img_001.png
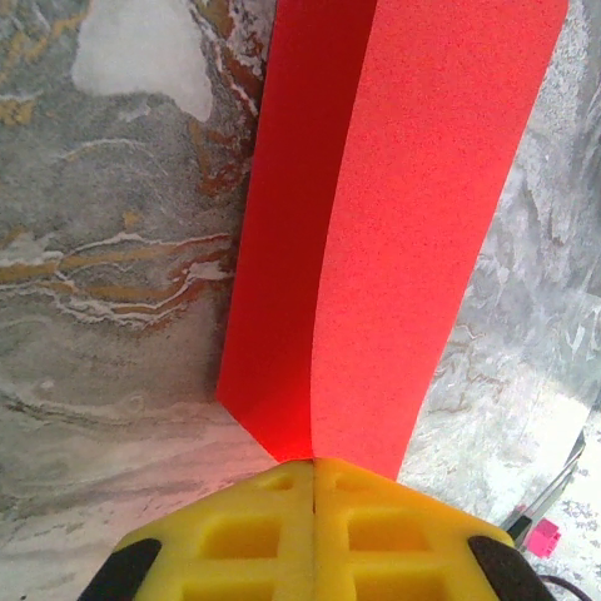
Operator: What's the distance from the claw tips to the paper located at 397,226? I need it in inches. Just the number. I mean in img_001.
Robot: 2.0
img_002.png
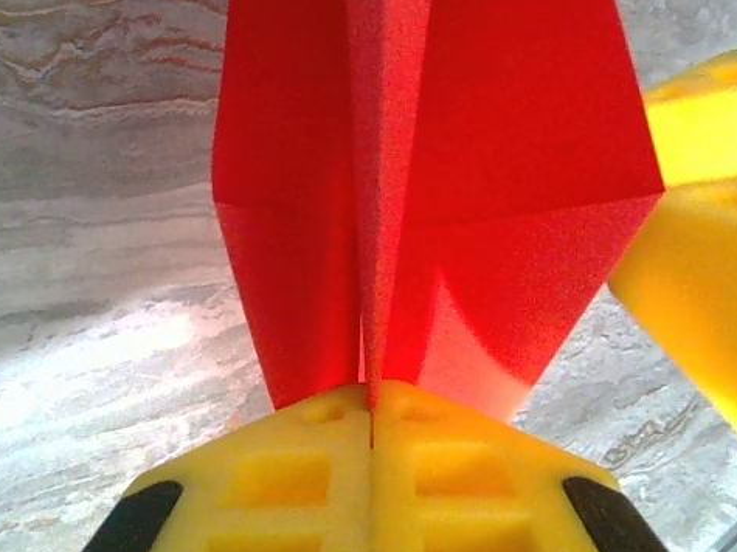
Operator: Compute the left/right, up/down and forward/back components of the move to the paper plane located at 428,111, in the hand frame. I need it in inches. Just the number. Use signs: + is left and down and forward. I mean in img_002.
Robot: -0.3, -1.8, 0.4
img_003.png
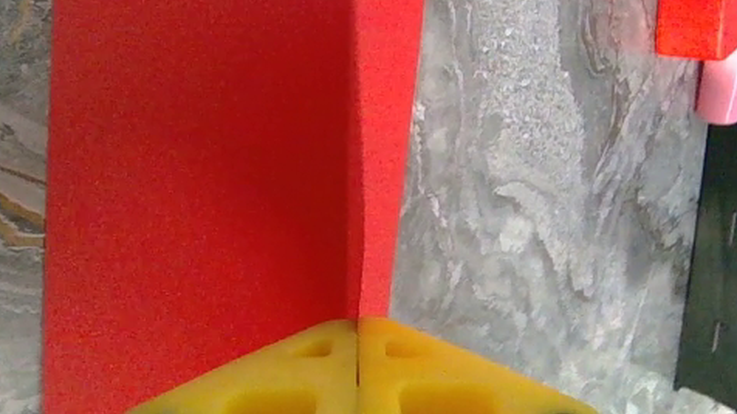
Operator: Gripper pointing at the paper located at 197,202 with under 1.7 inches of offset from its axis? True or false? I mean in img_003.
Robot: True.
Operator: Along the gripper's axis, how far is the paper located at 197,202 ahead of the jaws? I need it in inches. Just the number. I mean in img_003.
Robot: 1.2
